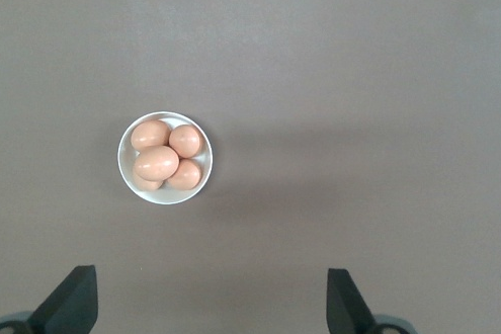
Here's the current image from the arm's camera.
Compared with the spot now at the image centre, does the bowl at pixel (164, 194) slip out of the picture earlier or later when the camera turns left? later
If the egg at pixel (157, 161) were shoved to the left across the picture, would it head toward the middle or the edge? the edge
